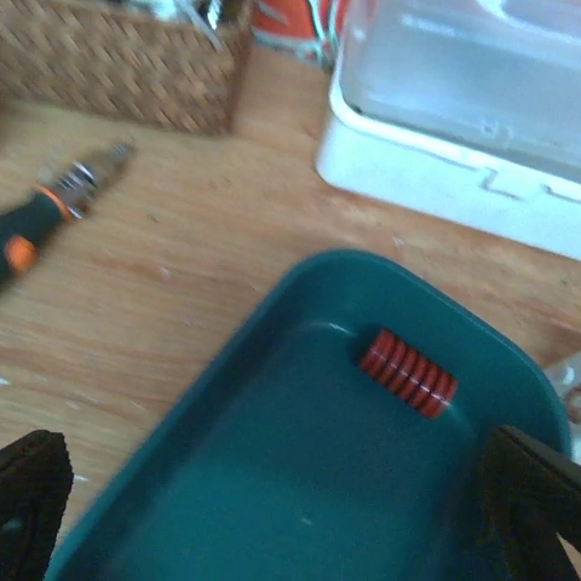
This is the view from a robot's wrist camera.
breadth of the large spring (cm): 2.8
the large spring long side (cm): 5.4
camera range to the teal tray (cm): 24.4
